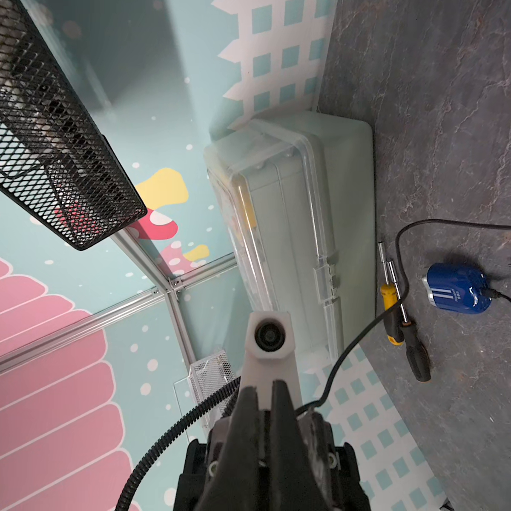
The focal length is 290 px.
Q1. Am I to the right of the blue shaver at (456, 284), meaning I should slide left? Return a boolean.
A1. false

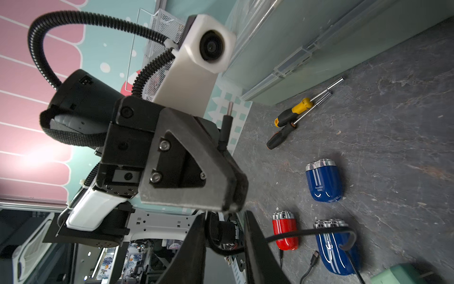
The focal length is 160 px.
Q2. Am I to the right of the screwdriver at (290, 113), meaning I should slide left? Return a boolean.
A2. false

